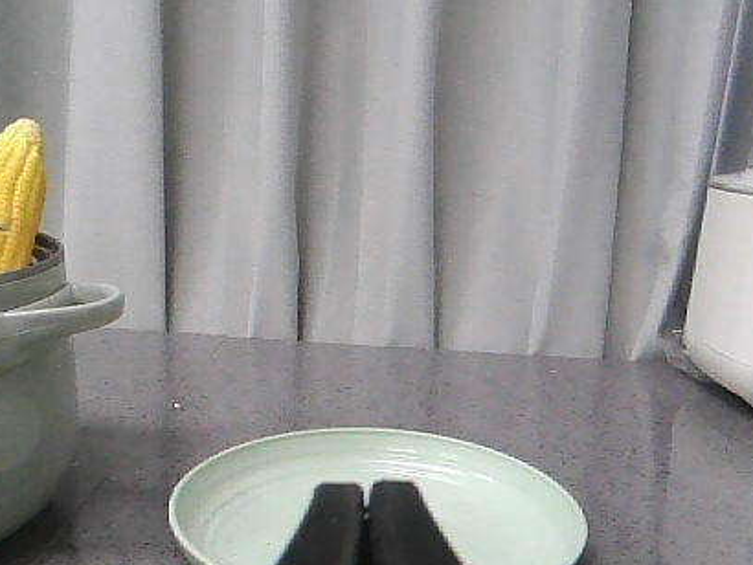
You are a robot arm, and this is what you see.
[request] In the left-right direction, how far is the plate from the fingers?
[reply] Right by 7.4 centimetres
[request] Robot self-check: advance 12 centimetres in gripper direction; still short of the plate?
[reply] Yes
